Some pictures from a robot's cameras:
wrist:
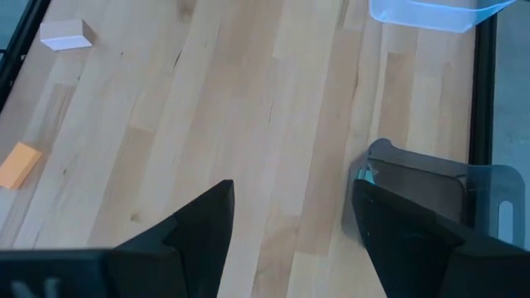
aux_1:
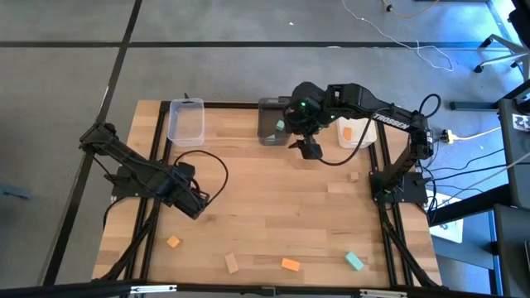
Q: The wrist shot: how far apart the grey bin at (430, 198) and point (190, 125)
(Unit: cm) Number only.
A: 38.3
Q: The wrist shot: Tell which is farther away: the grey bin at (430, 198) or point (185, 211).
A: grey bin at (430, 198)
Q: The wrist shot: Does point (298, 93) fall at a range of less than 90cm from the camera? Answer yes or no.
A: yes
